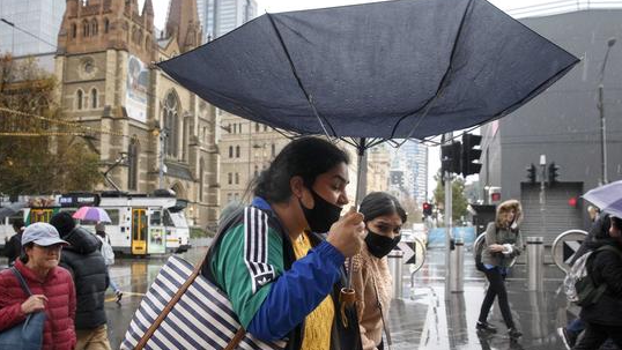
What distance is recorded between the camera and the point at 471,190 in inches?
3052

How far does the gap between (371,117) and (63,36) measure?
5734 centimetres

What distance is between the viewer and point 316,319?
2100 millimetres

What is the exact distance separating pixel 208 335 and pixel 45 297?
7.59ft

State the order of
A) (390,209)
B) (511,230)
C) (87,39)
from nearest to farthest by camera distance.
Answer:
1. (390,209)
2. (511,230)
3. (87,39)

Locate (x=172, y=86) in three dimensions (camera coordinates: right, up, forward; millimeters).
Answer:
(-14606, 9402, 59255)

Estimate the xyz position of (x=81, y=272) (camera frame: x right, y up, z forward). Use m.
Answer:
(-2.04, -0.86, 4.94)

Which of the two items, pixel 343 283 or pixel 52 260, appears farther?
pixel 52 260

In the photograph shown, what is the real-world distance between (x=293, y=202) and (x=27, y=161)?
4008cm

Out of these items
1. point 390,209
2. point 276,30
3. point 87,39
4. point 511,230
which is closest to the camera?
point 276,30

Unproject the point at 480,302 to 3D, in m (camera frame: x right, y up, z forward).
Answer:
(3.54, -2.66, 11.87)

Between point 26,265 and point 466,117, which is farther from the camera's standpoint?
point 26,265

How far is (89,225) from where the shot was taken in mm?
28443

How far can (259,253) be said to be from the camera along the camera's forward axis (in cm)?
185

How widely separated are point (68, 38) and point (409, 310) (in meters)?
51.5

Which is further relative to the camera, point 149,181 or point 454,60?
point 149,181

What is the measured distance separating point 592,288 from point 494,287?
303 centimetres

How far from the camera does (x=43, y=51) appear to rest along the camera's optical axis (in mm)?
74157

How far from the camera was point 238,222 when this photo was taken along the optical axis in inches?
77.1

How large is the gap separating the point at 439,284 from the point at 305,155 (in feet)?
46.2

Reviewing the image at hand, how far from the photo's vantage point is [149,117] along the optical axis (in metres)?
55.0

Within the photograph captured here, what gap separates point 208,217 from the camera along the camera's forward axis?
65.3m

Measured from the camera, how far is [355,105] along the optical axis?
101 inches
